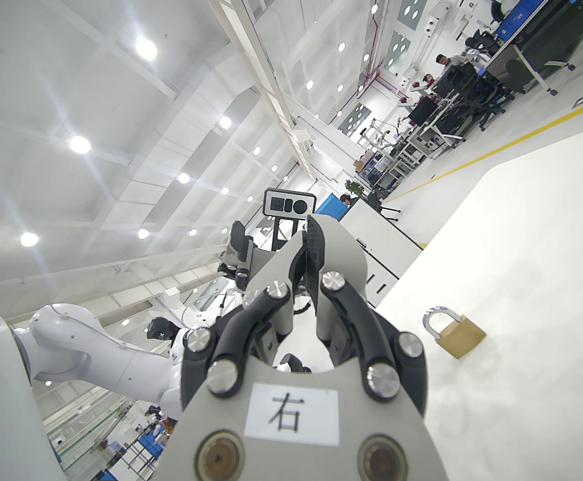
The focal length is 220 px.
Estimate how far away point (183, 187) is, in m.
4.689
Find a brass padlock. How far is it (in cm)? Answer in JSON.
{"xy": [462, 335], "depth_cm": 23.1}
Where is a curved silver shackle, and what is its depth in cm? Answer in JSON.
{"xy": [436, 309], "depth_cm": 24.5}
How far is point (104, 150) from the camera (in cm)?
307.2
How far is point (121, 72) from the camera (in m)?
2.653
